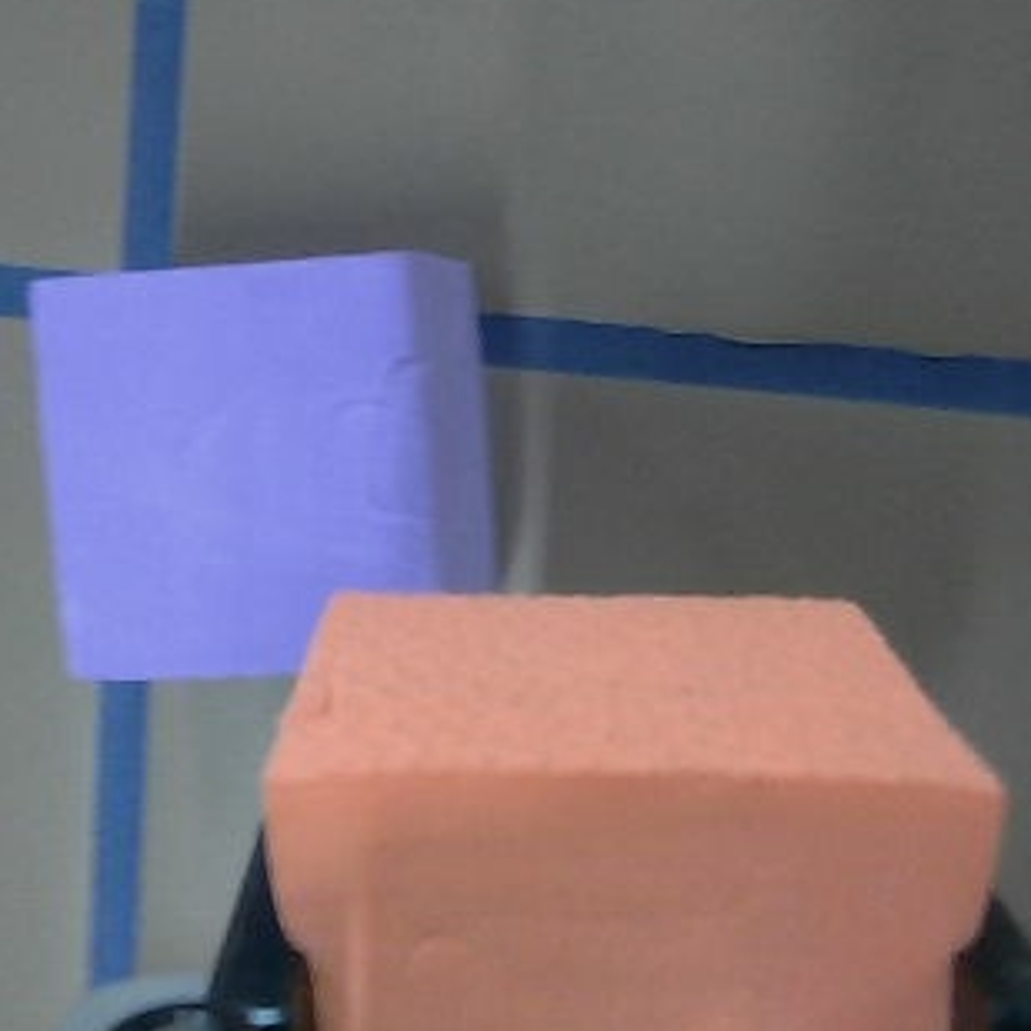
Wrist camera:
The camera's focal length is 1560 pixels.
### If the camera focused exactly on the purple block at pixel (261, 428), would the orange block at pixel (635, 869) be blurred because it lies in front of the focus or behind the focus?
in front of the focus

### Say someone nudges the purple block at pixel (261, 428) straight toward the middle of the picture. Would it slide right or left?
right

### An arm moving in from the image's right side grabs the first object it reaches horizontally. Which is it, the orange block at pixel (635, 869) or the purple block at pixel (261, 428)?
the orange block

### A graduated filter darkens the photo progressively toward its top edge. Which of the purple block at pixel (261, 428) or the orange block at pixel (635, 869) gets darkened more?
the purple block

